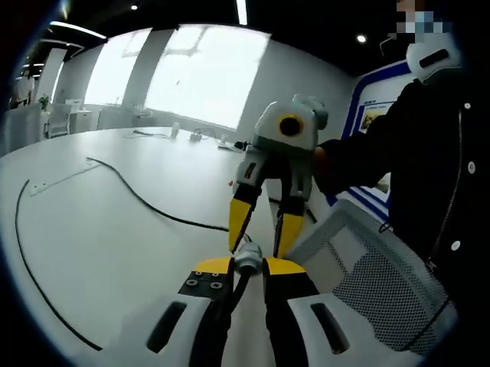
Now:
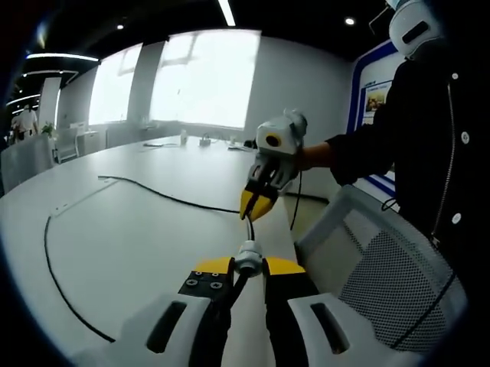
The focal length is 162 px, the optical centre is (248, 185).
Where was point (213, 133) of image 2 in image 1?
[205, 129]
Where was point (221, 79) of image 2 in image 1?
[222, 77]
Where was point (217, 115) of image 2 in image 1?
[212, 112]
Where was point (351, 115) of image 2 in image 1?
[346, 129]
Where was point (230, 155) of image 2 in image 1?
[218, 154]
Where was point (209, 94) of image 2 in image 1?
[207, 90]
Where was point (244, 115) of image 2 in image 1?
[239, 116]
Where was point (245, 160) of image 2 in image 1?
[233, 161]
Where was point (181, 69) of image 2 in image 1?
[183, 61]
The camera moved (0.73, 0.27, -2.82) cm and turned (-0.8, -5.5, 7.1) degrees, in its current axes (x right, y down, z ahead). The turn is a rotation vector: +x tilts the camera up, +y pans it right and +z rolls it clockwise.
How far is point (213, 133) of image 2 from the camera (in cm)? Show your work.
In image 1: (205, 129)
Lens distortion: small
With the camera's turn undone = (205, 129) rotated by (0.8, 5.5, -7.1) degrees = (215, 132)
Shift in x = 215 - 213 = 2 px, too small to triangulate
Depth by eye ≈ 232.5 cm
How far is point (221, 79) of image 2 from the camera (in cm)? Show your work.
In image 1: (222, 77)
Lens distortion: too large to triangulate
Depth by eye ≈ 203.7 cm
